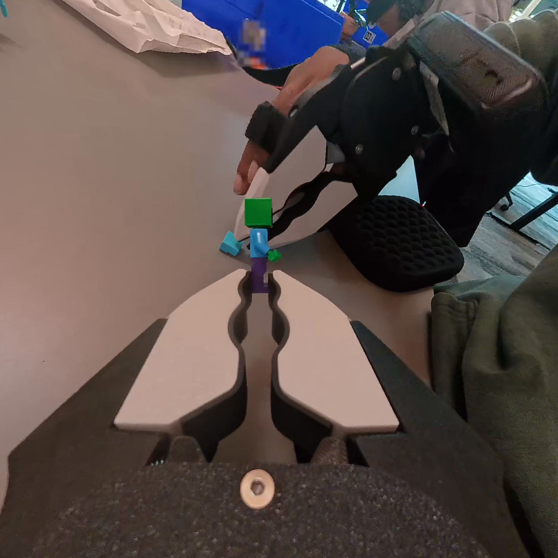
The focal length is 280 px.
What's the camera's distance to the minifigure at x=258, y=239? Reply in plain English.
Somewhere near 0.125 m.
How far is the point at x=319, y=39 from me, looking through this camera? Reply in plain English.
It's about 0.510 m away.
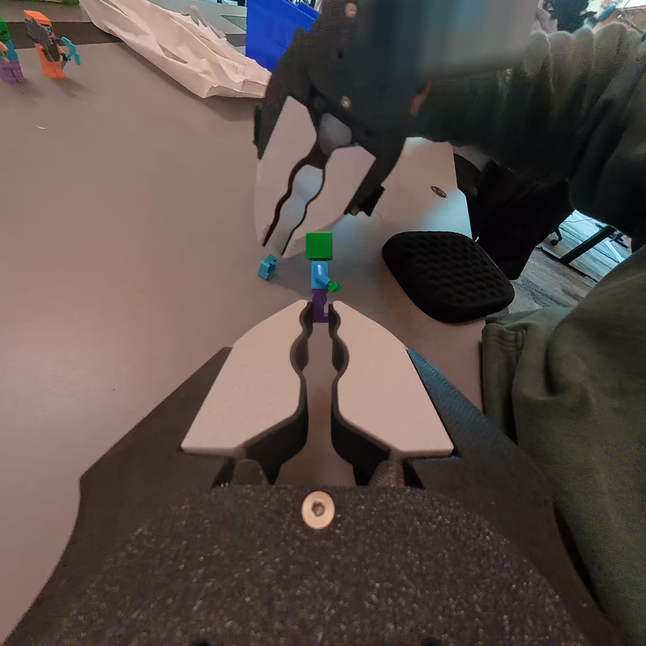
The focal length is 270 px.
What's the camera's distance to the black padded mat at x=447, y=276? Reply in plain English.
Somewhere near 0.299 m.
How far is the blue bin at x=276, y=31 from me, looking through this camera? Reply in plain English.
It's about 0.469 m away.
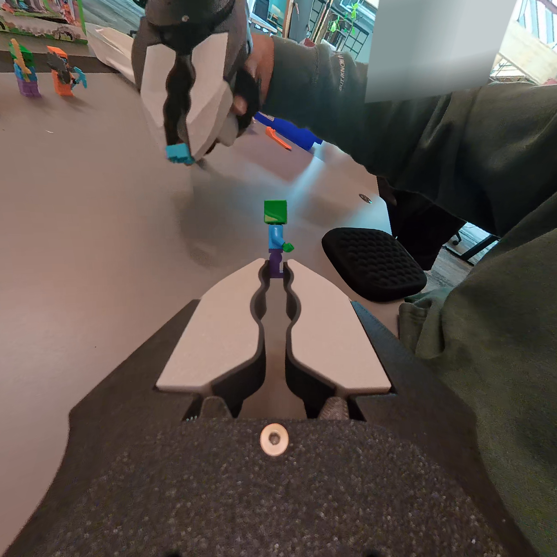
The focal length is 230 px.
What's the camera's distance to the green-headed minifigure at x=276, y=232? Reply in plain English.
Somewhere near 0.125 m.
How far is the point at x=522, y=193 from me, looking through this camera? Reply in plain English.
It's about 0.245 m away.
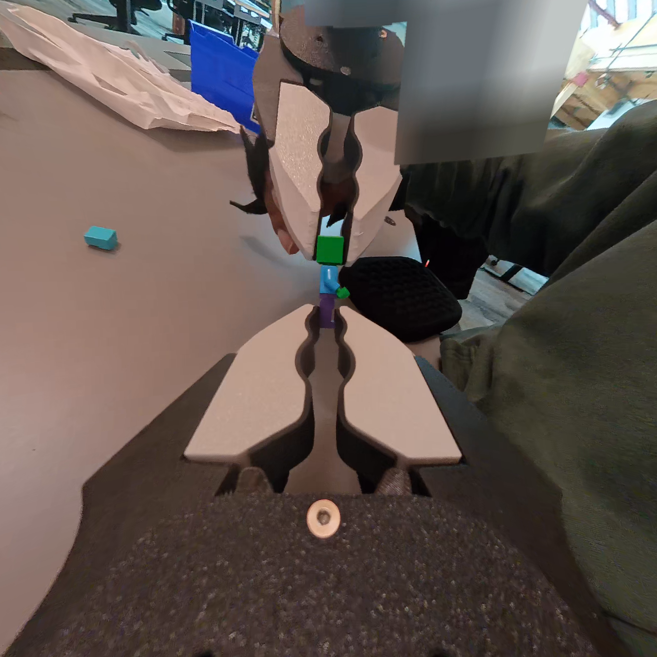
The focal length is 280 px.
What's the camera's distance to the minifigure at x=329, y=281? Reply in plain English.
Somewhere near 0.124 m.
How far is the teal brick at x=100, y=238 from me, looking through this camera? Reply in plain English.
It's about 0.202 m away.
